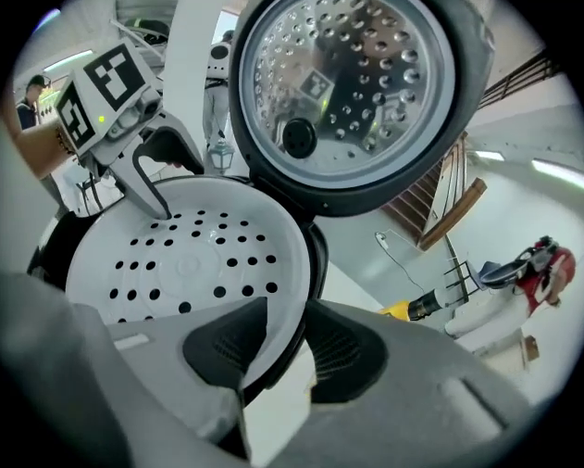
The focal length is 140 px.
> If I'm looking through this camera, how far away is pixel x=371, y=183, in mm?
Approx. 115 millimeters
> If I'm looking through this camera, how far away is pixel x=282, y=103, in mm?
Approx. 126 millimeters
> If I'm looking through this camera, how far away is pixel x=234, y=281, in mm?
Approx. 136 millimeters
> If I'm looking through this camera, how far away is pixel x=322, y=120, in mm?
Approx. 117 millimeters
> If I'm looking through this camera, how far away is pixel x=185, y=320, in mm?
Approx. 56 millimeters
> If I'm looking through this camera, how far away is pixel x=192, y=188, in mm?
Approx. 168 millimeters
